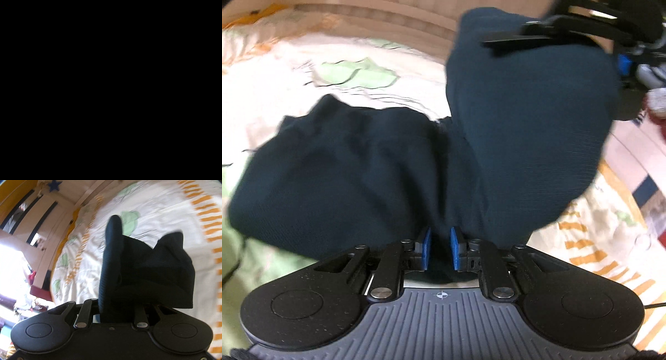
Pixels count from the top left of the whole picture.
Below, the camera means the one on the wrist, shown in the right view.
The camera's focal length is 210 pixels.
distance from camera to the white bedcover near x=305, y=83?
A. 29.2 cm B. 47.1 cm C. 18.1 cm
A.
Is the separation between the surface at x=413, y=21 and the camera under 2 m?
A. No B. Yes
B.
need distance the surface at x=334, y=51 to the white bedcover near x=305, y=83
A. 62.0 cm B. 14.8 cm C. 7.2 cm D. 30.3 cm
D.
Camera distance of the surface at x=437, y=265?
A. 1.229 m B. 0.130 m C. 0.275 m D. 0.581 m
B.
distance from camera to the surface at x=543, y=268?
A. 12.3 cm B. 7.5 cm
B.
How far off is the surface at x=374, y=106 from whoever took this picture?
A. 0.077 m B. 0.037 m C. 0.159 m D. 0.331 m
D.
